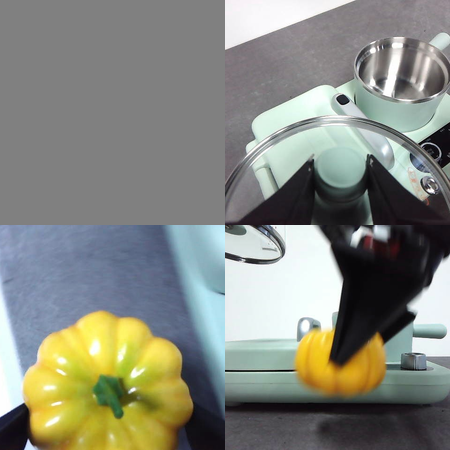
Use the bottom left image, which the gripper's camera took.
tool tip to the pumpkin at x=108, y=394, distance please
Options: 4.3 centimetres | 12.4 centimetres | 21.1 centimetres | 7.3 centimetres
4.3 centimetres
